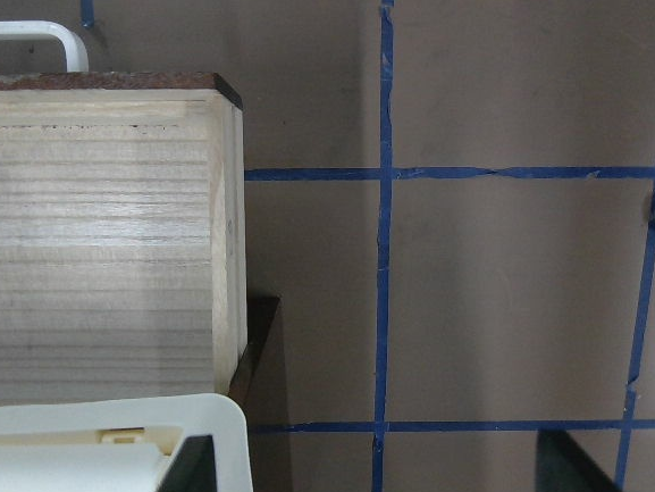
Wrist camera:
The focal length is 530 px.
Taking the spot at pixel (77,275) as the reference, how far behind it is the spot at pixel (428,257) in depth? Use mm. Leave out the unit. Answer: 122
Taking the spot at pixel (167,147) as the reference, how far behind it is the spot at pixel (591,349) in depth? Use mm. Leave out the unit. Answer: 154
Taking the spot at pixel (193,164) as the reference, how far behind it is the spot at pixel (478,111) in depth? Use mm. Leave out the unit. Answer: 111
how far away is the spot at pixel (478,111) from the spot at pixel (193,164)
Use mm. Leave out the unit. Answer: 246
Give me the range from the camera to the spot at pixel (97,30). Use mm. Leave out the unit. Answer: 433
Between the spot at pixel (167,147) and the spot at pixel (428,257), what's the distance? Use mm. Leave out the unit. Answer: 245
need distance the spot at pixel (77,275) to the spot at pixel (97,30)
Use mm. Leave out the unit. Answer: 215
